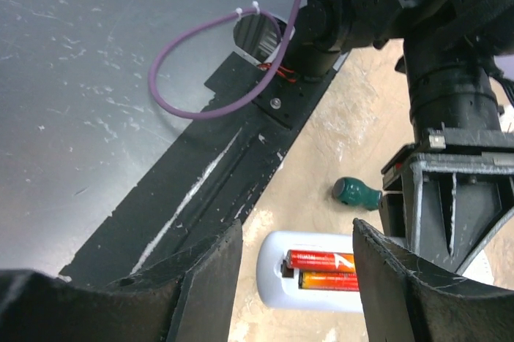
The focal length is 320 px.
The battery at pixel (310,261) sits 4 cm from the gripper's fingertips.
The left-right offset of the green-handled screwdriver at pixel (353,192) with respect to the end effector is 6 cm right.
In the pointing direction, the distance still to close between the jaws and the green-handled screwdriver at pixel (353,192) is 15 cm.
